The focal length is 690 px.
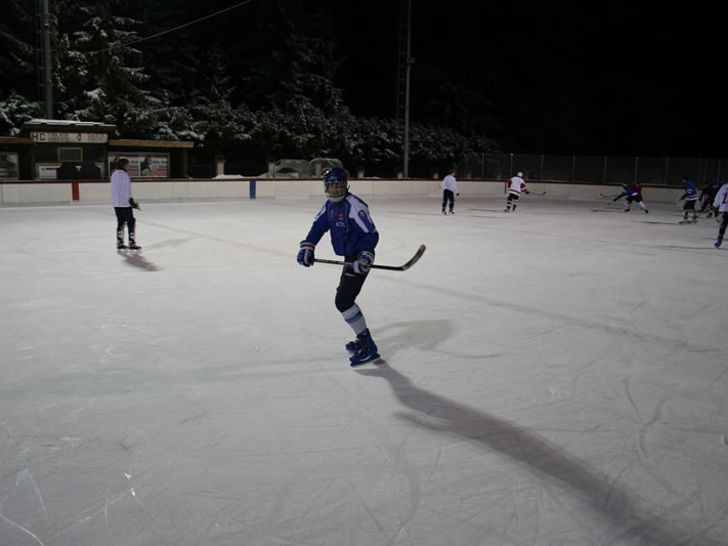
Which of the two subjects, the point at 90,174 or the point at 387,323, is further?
the point at 90,174

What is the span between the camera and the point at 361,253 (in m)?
5.17

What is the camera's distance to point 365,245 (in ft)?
17.2

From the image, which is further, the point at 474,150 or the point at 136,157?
the point at 474,150

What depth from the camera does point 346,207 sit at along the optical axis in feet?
17.1

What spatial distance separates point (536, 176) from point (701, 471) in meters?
33.0

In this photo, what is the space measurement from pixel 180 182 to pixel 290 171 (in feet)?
39.7

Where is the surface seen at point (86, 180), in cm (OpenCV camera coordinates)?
(-873, -290, 2183)

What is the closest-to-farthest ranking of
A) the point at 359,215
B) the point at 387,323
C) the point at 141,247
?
the point at 359,215 < the point at 387,323 < the point at 141,247

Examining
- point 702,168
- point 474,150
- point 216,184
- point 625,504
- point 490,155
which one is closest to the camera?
point 625,504

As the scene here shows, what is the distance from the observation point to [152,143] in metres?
27.2

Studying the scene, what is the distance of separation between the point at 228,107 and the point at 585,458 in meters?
37.1

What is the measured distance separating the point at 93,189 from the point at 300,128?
63.4ft

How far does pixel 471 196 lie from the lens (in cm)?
3208

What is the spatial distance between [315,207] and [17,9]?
891 inches

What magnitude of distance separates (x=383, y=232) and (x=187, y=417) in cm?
1108

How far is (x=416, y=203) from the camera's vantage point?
85.2 feet

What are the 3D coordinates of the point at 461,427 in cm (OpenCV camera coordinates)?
(57, 91, 406)

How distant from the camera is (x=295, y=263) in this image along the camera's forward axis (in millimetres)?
10237

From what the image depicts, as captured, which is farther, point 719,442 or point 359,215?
point 359,215

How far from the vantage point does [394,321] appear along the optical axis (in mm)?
6808

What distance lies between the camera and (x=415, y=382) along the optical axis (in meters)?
4.93

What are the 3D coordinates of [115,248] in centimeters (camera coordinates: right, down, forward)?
(-422, -42, 1178)
